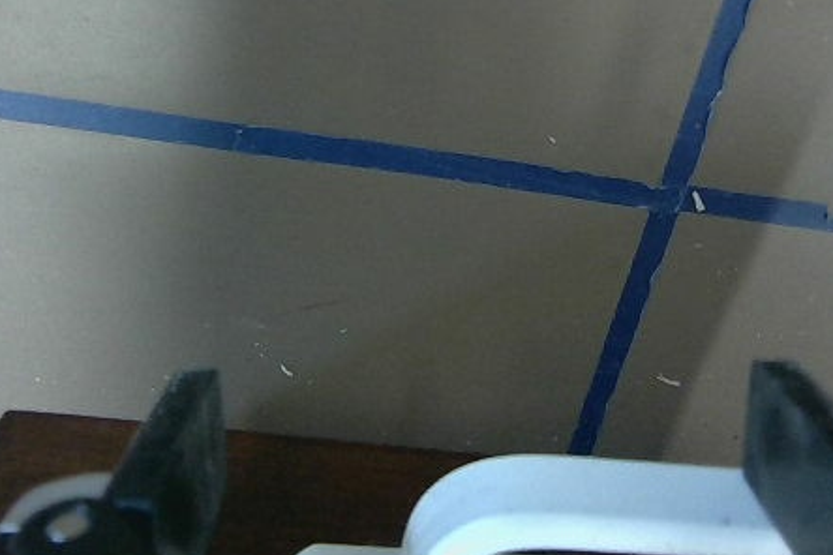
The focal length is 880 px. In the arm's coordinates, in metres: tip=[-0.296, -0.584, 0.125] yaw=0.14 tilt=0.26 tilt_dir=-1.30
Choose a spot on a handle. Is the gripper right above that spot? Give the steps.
Handle: pixel (595, 510)
Going straight down, the gripper lands at: (451, 103)
Gap right in the image: about 0.021 m
Gap up in the image: about -0.034 m
Image right, in the arm's axes = (cos(yaw), sin(yaw)) = (cos(0.14), sin(0.14)) = (0.990, 0.140)
Image up, in the arm's axes = (-sin(yaw), cos(yaw)) = (-0.140, 0.990)
Move = gap right * image right + gap up * image up = 0.021 * (0.990, 0.140) + (-0.034) * (-0.140, 0.990) = (0.026, -0.031) m
New position = tip + move = (-0.296, -0.584) + (0.026, -0.031) = (-0.270, -0.615) m
Length of the move = sqrt(0.026^2 + (-0.031)^2) = 0.040 m
Lined up (within 0.02 m)? 0.040 >= 0.02, so no
